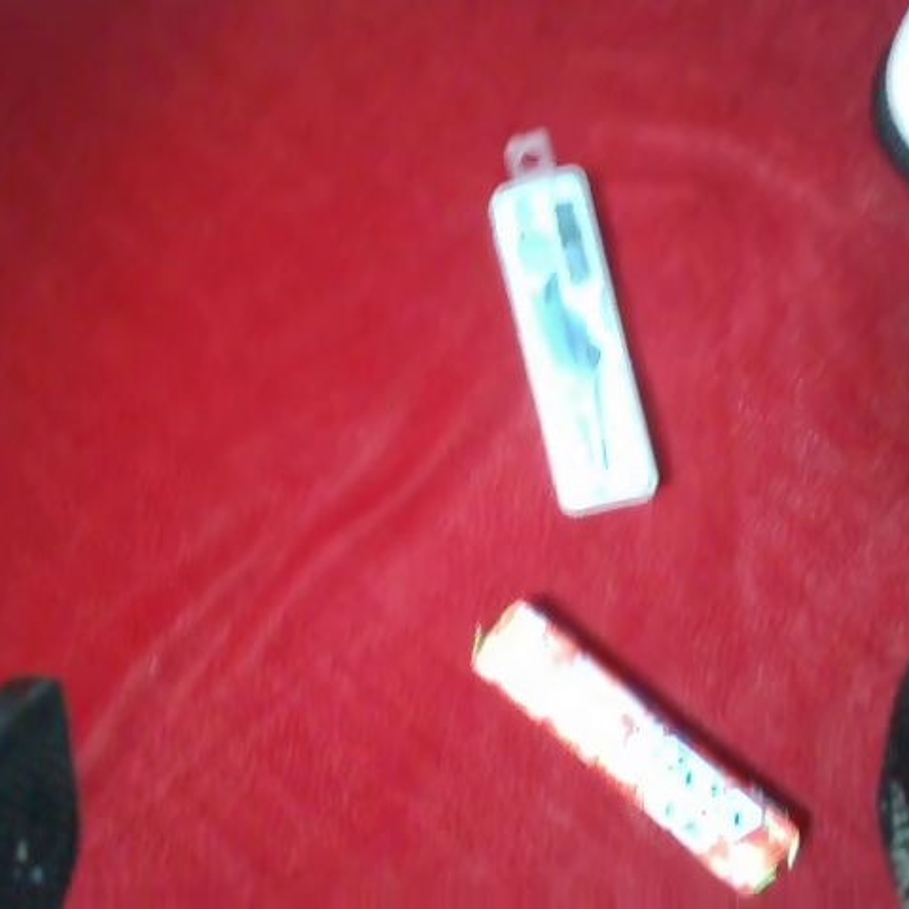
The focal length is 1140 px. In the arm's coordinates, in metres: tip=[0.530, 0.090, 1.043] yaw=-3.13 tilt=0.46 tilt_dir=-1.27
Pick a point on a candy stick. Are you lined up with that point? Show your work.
Candy stick: at (635, 748)
Where the gripper would land: (570, 567)
Gap right in the image ≈ 0.023 m
Gap up in the image ≈ -0.063 m
Image right, in the arm's axes = (cos(yaw), sin(yaw)) = (cos(-3.13), sin(-3.13)) = (-1.000, -0.012)
Image up, in the arm's axes = (-sin(yaw), cos(yaw)) = (0.012, -1.000)
Move = gap right × image right + gap up × image up = 0.023 × (-1.000, -0.012) + (-0.063) × (0.012, -1.000) = (-0.024, 0.063) m
Goal = tip + move = (0.530, 0.090) + (-0.024, 0.063) = (0.506, 0.153) m
Distance to move = √((-0.024)² + 0.063²) = 0.067 m
Lined up (within 0.02 m)? 0.067 ≥ 0.02, so no
